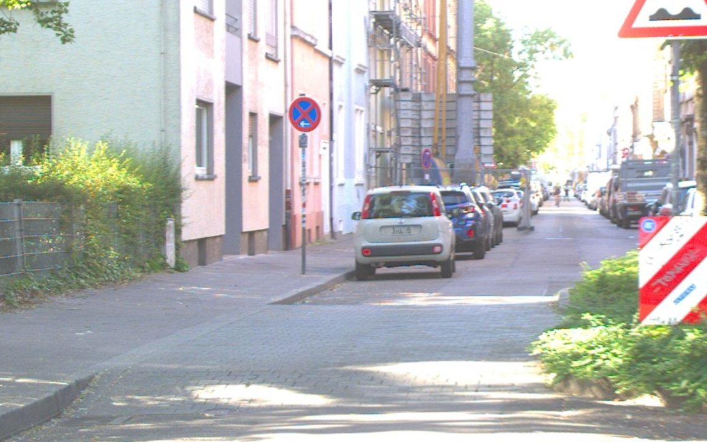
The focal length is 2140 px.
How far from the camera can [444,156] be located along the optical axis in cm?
5923

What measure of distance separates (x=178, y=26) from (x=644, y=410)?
2083 centimetres

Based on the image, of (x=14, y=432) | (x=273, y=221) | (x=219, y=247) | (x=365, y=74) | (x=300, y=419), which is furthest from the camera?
(x=365, y=74)

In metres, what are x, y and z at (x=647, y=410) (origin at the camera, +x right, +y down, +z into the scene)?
(1.99, 1.27, 14.41)

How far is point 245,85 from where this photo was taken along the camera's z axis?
38.6 meters

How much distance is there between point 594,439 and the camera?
511 inches

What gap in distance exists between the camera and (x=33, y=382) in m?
16.1

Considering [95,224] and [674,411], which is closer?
[674,411]

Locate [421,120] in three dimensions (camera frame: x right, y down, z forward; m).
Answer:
(2.20, -3.20, 69.13)

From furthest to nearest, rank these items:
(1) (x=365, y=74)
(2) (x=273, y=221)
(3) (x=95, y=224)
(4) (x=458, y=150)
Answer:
(4) (x=458, y=150) > (1) (x=365, y=74) > (2) (x=273, y=221) > (3) (x=95, y=224)

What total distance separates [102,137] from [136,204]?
480 centimetres

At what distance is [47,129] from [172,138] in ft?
6.75

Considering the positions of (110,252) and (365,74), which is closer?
(110,252)

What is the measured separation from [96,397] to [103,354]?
2572 millimetres

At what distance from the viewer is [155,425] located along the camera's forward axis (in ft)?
49.2

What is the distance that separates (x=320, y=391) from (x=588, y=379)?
2.13 m

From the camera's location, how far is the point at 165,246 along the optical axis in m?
31.9

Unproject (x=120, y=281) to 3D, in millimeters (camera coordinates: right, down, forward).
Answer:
(-3089, 790, 28401)

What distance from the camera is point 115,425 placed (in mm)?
14964

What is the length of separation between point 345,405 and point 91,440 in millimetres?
2132

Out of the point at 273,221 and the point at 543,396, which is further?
the point at 273,221

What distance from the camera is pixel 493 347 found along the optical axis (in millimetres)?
18764

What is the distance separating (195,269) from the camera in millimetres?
33757
